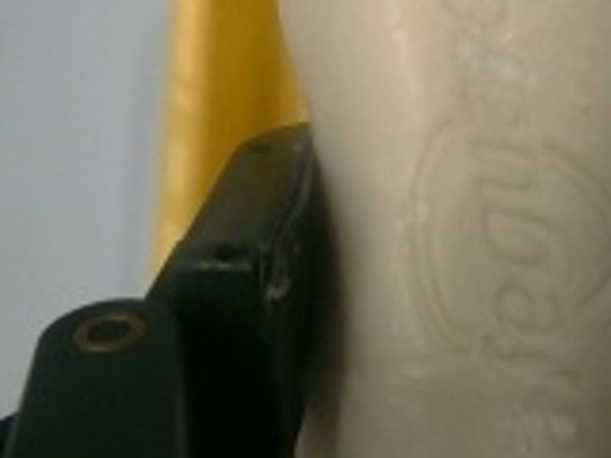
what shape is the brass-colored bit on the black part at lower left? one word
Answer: ring
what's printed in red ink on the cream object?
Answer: There's no red ink on it, the lettering is molded into the surface in the same cream color.
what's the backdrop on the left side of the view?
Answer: a plain pale grey surface
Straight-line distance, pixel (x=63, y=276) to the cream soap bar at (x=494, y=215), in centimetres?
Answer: 11.2 centimetres
